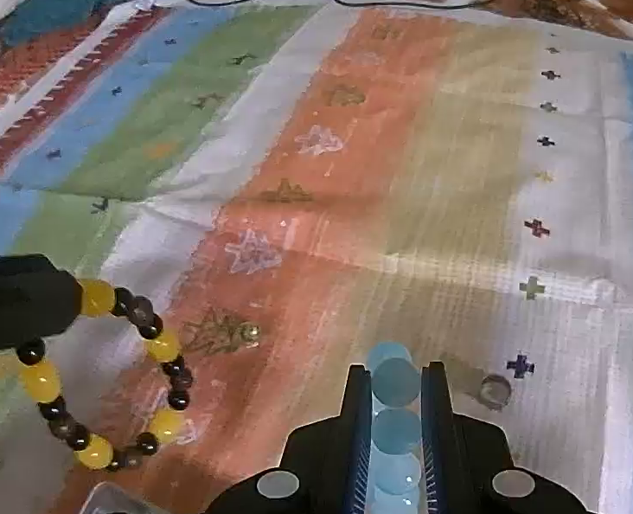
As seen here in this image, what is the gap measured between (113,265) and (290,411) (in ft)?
0.59

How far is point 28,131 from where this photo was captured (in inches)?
21.23

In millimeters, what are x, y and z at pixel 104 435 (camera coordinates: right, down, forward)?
(-128, 103, 283)

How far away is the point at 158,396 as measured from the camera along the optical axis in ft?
0.99

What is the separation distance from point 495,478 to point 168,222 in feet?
1.17

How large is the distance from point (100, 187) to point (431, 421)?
417mm

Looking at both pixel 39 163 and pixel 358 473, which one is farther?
pixel 39 163

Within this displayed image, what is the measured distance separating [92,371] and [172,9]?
0.59m

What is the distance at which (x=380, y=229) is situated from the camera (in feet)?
1.22

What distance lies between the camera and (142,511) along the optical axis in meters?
0.22

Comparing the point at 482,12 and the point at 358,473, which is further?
the point at 482,12

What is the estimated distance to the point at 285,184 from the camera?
419 millimetres

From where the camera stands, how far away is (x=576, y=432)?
254 mm

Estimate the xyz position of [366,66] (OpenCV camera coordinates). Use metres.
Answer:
(0.047, -0.195, 0.521)

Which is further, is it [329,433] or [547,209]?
[547,209]

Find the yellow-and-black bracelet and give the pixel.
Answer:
(111, 375)

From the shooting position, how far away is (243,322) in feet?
1.10

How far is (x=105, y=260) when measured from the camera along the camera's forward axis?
0.38 meters
